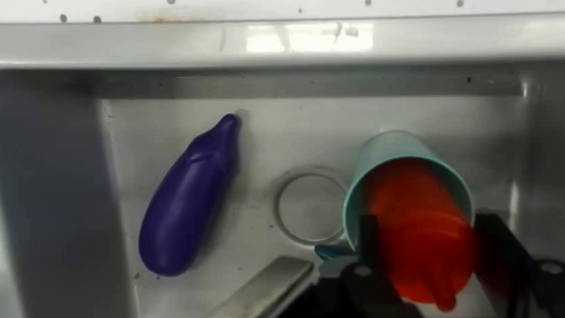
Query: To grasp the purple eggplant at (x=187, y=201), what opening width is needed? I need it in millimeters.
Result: Roughly 31 millimeters.
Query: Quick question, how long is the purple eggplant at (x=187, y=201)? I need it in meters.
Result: Roughly 0.088 meters.
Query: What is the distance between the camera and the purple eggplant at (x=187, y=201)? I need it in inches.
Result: Roughly 9.6 inches.
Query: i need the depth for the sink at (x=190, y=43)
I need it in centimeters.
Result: Roughly 16.8 centimeters.
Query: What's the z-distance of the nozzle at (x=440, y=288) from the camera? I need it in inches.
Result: Roughly 6.0 inches.
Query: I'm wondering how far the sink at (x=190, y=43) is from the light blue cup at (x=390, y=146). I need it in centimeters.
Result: Roughly 8.9 centimeters.
